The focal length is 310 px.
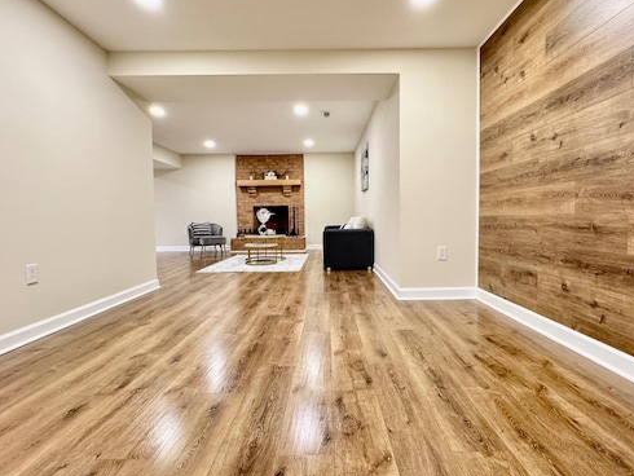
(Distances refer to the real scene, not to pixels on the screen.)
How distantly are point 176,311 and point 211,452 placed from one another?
1888mm

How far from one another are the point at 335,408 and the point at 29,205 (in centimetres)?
236

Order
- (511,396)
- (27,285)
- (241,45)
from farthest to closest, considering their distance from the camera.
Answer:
1. (241,45)
2. (27,285)
3. (511,396)

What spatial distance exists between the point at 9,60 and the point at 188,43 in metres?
1.21

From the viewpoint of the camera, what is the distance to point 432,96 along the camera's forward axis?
9.21ft

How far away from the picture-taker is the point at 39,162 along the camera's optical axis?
2.25 m

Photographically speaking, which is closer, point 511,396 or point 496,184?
point 511,396

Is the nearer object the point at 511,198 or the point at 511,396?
the point at 511,396

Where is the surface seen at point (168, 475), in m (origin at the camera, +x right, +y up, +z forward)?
(-0.44, -0.71, 0.97)

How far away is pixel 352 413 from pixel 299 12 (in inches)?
102

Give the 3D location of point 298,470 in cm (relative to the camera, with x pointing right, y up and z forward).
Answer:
(-5, -70, 97)

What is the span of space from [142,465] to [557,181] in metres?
2.41

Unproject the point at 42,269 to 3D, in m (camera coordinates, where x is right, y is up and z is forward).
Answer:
(-1.89, -0.22, 2.26)

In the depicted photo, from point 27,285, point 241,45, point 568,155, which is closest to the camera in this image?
point 568,155

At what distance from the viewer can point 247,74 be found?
2.85m

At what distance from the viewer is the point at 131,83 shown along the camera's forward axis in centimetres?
305

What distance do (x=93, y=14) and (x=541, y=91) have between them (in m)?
3.23

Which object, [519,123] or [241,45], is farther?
[241,45]

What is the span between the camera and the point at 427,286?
9.62ft

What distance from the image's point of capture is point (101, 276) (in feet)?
9.24

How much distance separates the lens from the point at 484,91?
8.75ft

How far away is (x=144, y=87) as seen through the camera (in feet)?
10.3

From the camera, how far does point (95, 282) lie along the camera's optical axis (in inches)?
108
